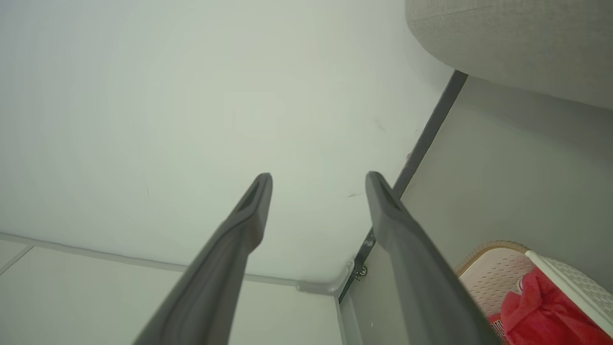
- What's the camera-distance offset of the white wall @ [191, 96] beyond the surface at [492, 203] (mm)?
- Measured from the camera, the white wall @ [191, 96] sits behind the surface at [492, 203] by 103 mm.
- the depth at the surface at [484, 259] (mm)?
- In this image, the depth of the surface at [484, 259] is roughly 391 mm.
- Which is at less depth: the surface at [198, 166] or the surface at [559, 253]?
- For the surface at [198, 166] versus the surface at [559, 253], closer to the camera is the surface at [559, 253].
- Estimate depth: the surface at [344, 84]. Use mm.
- In this image, the depth of the surface at [344, 84] is roughly 656 mm.
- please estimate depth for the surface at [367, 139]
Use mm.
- Looking through the camera, the surface at [367, 139] is about 754 mm away.
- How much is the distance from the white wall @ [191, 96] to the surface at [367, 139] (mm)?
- The actual distance between the white wall @ [191, 96] and the surface at [367, 139] is close to 526 mm.
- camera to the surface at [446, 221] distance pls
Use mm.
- From where the picture was taken, the surface at [446, 221] is about 663 mm away.
